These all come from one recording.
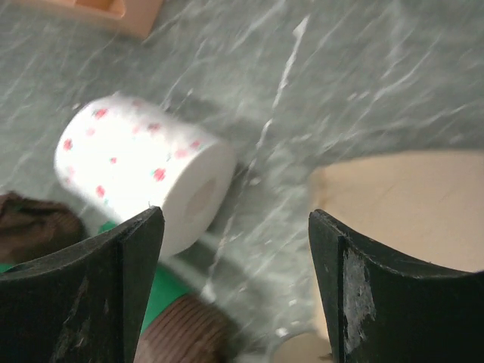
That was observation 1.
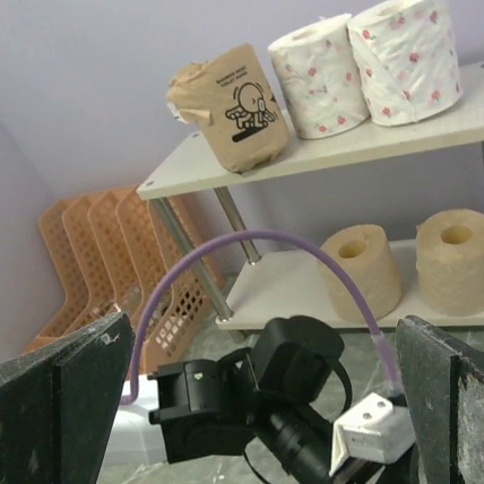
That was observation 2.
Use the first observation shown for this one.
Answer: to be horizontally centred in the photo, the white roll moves right.
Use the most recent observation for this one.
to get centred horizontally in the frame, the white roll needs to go left.
